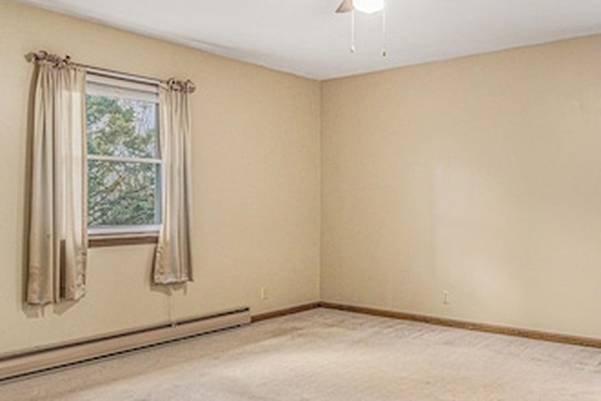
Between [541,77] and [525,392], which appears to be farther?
[541,77]

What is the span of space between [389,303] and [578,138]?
2.58 m

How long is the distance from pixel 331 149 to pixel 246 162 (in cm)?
108

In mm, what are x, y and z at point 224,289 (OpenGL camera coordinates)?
(-679, -853, -5486)

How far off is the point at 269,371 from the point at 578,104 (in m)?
3.24

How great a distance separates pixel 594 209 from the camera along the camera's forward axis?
4.13 meters

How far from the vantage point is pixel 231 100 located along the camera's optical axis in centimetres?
558

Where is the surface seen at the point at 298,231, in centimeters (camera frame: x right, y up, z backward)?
(2, -34, -618)

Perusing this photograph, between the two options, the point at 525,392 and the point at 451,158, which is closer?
the point at 525,392

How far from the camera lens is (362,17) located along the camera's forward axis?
165 inches

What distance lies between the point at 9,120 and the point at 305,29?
218 cm

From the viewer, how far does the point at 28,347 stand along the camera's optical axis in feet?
14.2

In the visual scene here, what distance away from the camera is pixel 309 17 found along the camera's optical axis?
4206 millimetres

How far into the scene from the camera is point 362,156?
5.97 m

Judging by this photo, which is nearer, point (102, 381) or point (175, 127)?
point (102, 381)

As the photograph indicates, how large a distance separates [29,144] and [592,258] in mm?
4325

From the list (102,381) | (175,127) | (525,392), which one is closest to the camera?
(525,392)

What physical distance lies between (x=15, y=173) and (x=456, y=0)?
3283mm

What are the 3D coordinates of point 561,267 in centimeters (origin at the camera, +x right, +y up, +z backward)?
(223, -57, -433)

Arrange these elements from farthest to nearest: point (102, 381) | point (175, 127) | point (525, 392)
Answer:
point (175, 127) > point (102, 381) > point (525, 392)

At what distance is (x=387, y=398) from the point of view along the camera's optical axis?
3.33 m

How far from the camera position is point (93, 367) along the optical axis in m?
4.38

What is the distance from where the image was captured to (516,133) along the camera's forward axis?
465 centimetres
